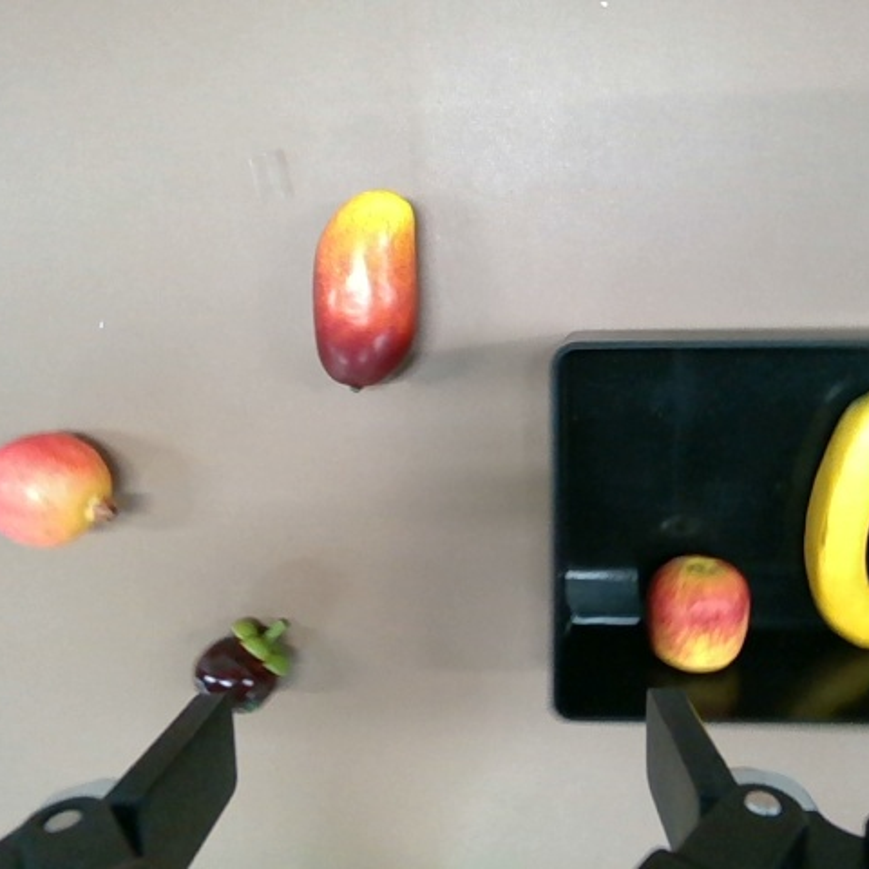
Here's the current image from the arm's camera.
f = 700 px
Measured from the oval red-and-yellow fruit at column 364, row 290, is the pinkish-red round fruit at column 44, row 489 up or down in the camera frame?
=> Down.
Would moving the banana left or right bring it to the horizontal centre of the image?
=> Left.
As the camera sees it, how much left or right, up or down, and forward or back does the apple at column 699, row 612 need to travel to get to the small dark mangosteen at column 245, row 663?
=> 0.318 meters left, 0.052 meters down, 0.057 meters forward.
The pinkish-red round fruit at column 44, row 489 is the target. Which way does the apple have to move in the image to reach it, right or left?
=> Left.
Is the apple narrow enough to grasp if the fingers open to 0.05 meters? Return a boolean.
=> False
